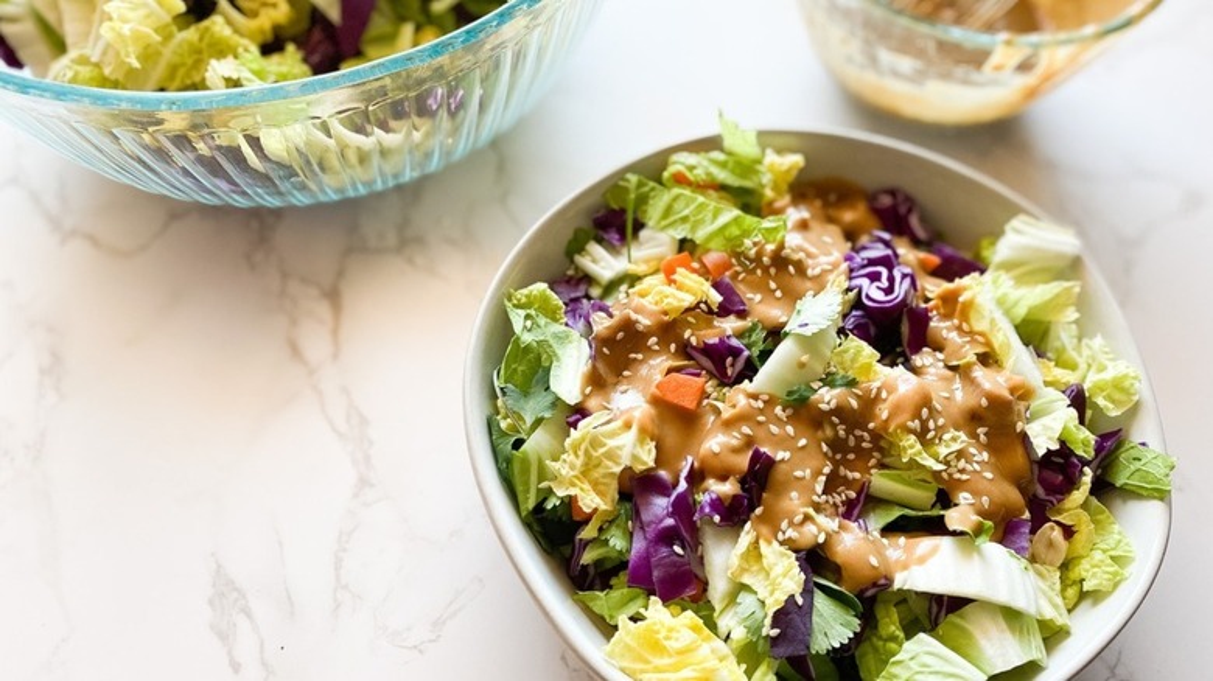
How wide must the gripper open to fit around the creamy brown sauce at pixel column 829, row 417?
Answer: 10.3 cm.
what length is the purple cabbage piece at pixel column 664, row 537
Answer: 3.6 cm.
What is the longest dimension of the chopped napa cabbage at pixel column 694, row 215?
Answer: 5.5 cm.
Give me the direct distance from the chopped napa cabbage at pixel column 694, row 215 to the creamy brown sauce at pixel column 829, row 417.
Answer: 7.8 cm.
